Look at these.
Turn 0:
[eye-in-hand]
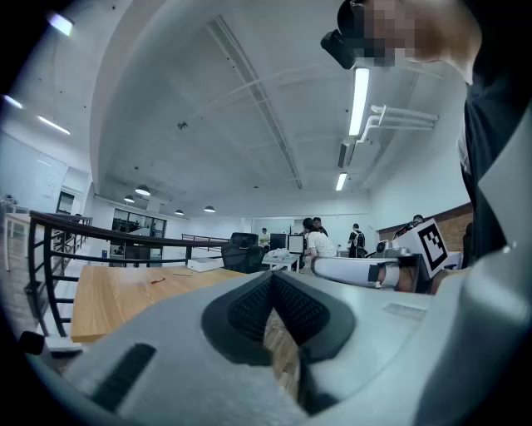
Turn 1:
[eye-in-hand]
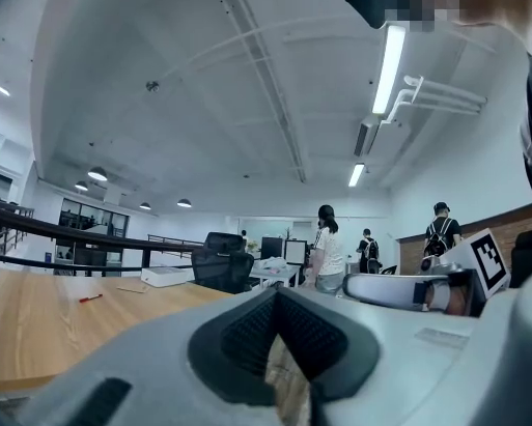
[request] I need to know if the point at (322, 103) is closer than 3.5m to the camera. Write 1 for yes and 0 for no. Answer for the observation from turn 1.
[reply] 1
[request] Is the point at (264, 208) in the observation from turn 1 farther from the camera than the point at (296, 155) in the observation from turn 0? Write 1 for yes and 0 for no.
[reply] 1
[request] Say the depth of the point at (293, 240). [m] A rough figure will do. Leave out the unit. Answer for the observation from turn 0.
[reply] 3.0
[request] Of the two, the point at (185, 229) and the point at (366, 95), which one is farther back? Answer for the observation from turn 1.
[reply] point at (185, 229)
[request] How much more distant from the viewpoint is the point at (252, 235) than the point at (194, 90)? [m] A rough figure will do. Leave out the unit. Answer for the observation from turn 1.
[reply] 3.5
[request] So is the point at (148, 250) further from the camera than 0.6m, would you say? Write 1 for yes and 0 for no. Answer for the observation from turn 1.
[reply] 1
